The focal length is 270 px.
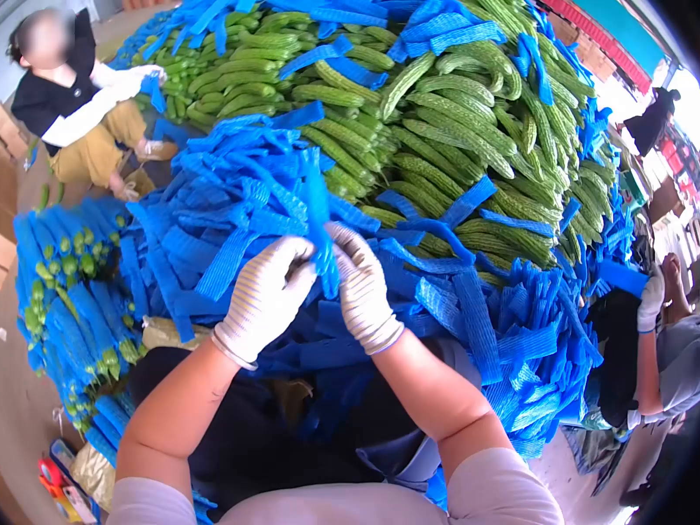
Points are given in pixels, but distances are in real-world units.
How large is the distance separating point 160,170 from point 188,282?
2.206 ft

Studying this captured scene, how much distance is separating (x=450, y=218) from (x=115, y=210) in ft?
3.368

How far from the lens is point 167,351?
0.333 m

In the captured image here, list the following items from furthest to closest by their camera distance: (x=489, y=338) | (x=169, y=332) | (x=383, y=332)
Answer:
(x=169, y=332)
(x=489, y=338)
(x=383, y=332)

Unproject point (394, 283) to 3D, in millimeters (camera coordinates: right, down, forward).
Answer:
(99, 46, 591)

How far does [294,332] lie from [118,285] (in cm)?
60.6

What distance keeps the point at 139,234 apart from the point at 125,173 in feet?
1.581

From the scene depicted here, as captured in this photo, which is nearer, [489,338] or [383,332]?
[383,332]

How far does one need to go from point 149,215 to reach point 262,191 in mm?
325

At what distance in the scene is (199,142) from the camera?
52.4 cm

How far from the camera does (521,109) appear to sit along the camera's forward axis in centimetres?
59.6

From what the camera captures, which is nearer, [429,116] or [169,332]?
[169,332]

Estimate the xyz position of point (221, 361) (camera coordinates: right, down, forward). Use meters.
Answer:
(-0.124, 0.099, 0.230)

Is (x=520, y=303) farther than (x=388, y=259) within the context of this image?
No

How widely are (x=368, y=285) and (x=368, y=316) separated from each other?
35 millimetres

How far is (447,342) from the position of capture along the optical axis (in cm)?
38.7

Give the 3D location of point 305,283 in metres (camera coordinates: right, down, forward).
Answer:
(-0.047, 0.022, 0.278)

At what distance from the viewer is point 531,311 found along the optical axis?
472 mm

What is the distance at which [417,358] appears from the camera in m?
0.301

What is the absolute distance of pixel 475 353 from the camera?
0.456m

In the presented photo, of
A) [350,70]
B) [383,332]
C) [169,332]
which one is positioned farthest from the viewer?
[350,70]

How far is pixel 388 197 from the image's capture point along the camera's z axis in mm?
756

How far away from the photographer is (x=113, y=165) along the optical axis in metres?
0.596
